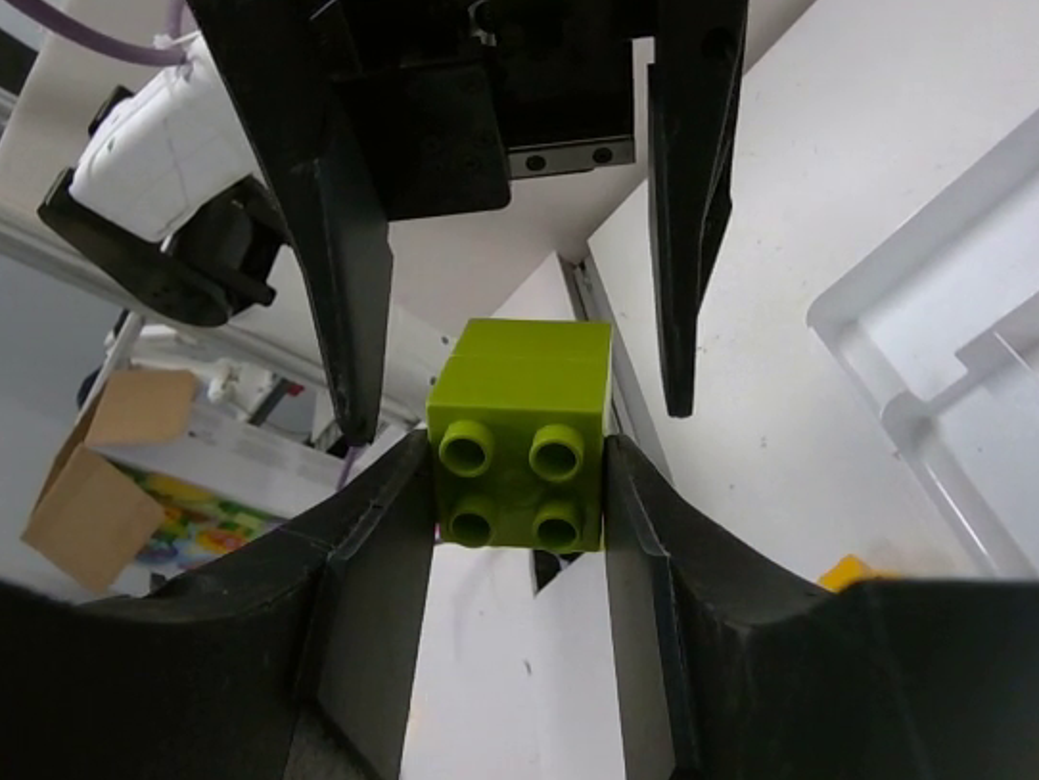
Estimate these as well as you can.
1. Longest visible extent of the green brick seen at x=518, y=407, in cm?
4.5
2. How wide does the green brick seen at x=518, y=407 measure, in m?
0.031
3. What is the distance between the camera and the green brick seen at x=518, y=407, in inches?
5.1
